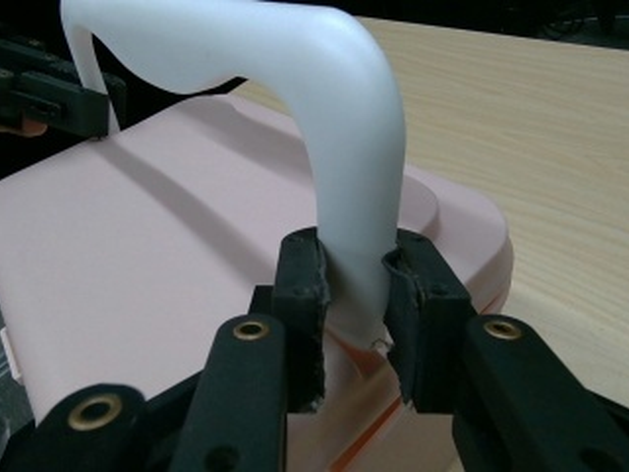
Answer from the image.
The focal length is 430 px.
Give me the depth of the surface at <582, 219>.
1) 31.0 cm
2) 16.3 cm
=> 1)
Of the surface at <193, 262> and the surface at <624, 323>, which sits deeper in the scene?
1) the surface at <624, 323>
2) the surface at <193, 262>
=> 1)
Out of the surface at <368, 299> and the surface at <496, 158>, which one is the farther away?
1) the surface at <368, 299>
2) the surface at <496, 158>
=> 2)
what is distance of the surface at <2, 449> to the camera
1) 39.0 cm
2) 18.8 cm
=> 1)
Estimate the distance that separates the surface at <368, 299> and the surface at <193, 262>.
1) 14.5 cm
2) 8.4 cm
=> 2)
Give me the direct distance from the surface at <496, 158> to the surface at <624, 323>.
1) 44.1 cm
2) 17.5 cm
3) 70.1 cm
4) 27.8 cm
=> 2)
distance from camera to the surface at <16, 95>?
1) 128.5 cm
2) 21.8 cm
3) 39.4 cm
4) 71.1 cm
=> 2)
